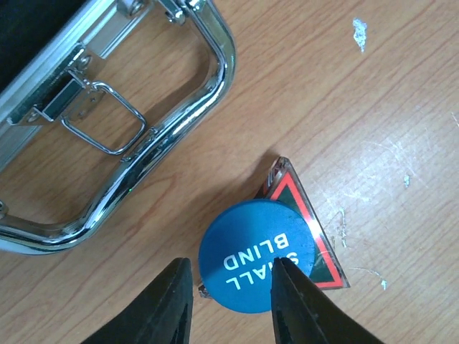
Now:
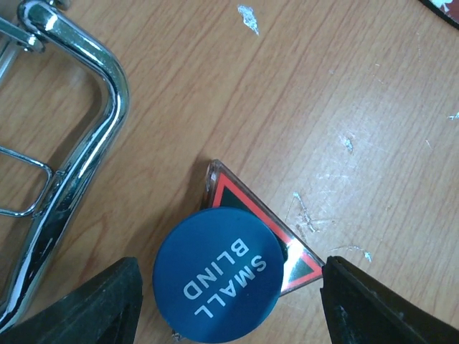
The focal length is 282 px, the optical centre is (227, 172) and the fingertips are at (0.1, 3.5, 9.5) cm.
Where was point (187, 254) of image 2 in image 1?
[237, 231]
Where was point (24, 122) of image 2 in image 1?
[135, 74]
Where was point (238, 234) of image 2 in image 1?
[284, 230]
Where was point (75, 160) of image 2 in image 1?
[169, 124]
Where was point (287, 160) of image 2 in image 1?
[345, 177]
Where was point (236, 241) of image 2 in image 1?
[280, 235]
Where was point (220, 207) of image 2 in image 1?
[276, 202]
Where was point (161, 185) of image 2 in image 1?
[230, 164]
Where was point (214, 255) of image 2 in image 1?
[258, 240]
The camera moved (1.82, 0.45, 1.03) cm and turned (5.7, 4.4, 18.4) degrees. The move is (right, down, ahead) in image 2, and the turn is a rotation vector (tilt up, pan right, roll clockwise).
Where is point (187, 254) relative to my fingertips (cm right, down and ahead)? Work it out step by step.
Match in image 1: (237, 231)
Lens distortion: small
Without the rotation = (237, 231) rotated by (-5.7, -4.4, -18.4) degrees = (239, 257)
Disparity in x = 239 - 187 = 52 px
Pixels from centre = 239 - 227 = 12 px
Depth = (focal length * move right - pixels from centre * move ahead) / disparity = (282 * 1.82 - 12 * 1.03) / 52 = (513.24 - 12.36) / 52 = 500.88 / 52 = 9.6 cm
Right of the camera = (x - centre x) * depth / focal length = (187 - 227) * 9.6 / 282 = -1.4 cm
Down from the camera = (y - centre y) * depth / focal length = (254 - 172) * 9.6 / 282 = 2.8 cm
From the fingertips = (right, down, depth) - fingertips = (-1.4, 2.8, 9.6) - (0.1, 3.5, 9.5) = (-1.5, -0.7, 0.1) cm
Between the fingers? yes
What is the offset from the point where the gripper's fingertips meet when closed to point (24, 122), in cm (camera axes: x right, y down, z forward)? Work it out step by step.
Match in image 1: (135, 74)
Lens distortion: small
Without the rotation = (135, 74) rotated by (-5.7, -4.4, -18.4) degrees = (91, 139)
Disparity in x = 91 - 24 = 67 px
Pixels from centre = 91 - 227 = -136 px
Depth = (focal length * move right - pixels from centre * move ahead) / disparity = (282 * 1.82 - (-136) * 1.03) / 67 = (513.24 - (-140.08)) / 67 = 653.32 / 67 = 9.8 cm
Right of the camera = (x - centre x) * depth / focal length = (24 - 227) * 9.8 / 282 = -7.1 cm
Down from the camera = (y - centre y) * depth / focal length = (122 - 172) * 9.8 / 282 = -1.7 cm
From the fingertips = (right, down, depth) - fingertips = (-7.1, -1.7, 9.8) - (0.1, 3.5, 9.5) = (-7.2, -5.2, 0.3) cm
Between the fingers? no
